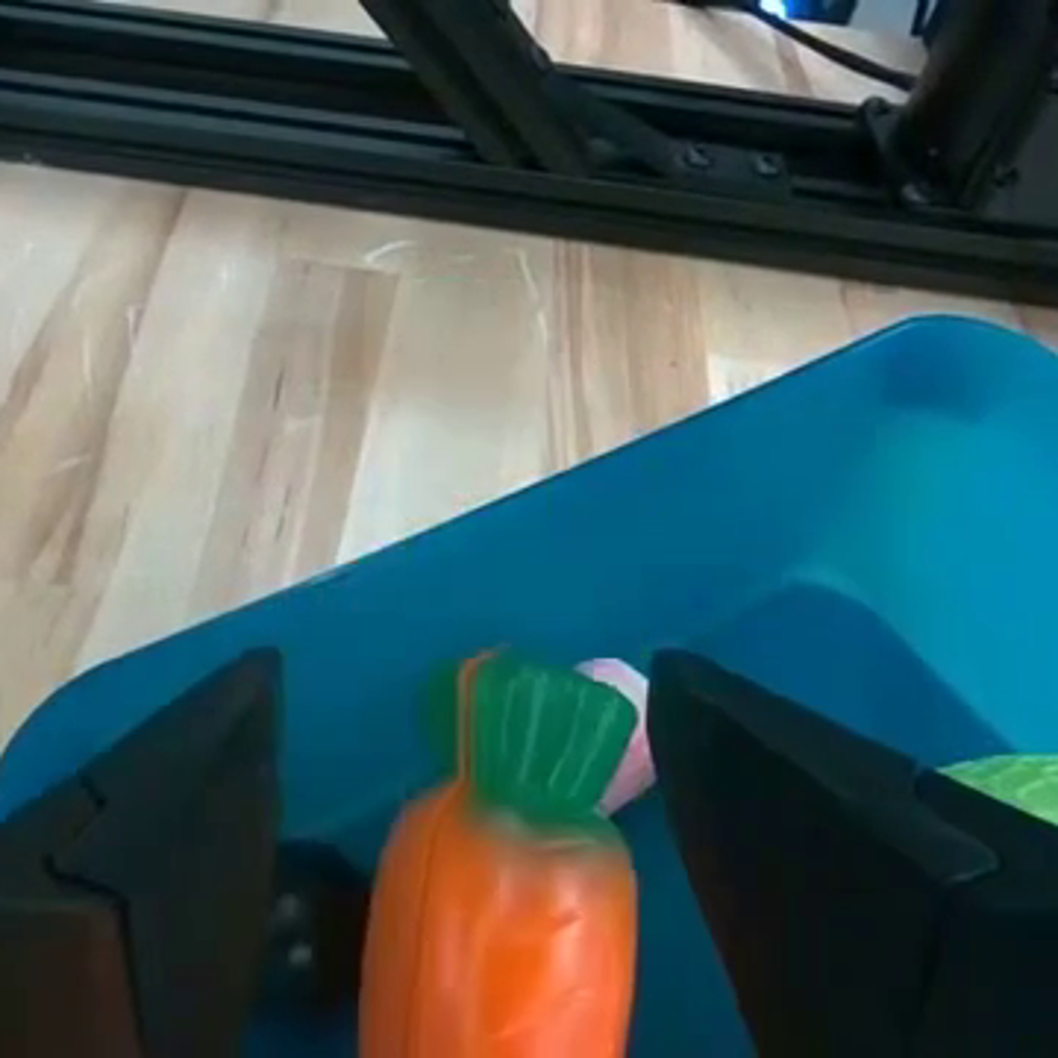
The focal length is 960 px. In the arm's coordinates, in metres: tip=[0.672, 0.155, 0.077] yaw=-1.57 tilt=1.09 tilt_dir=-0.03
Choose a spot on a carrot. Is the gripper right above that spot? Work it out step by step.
Carrot: at (498, 880)
Going straight down, the gripper lands at: (465, 801)
Offset right in the image ≈ 0.003 m
Offset up in the image ≈ -0.011 m
Image right, in the arm's axes = (cos(yaw), sin(yaw)) = (cos(-1.57), sin(-1.57)) = (0.001, -1.000)
Image up, in the arm's axes = (-sin(yaw), cos(yaw)) = (1.000, 0.001)
Move = offset right × image right + offset up × image up = 0.003 × (0.001, -1.000) + (-0.011) × (1.000, 0.001) = (-0.011, -0.003) m
New position = tip + move = (0.672, 0.155) + (-0.011, -0.003) = (0.661, 0.152) m
Distance to move = √((-0.011)² + (-0.003)²) = 0.011 m
Lined up (within 0.02 m)? 0.011 < 0.02, so yes
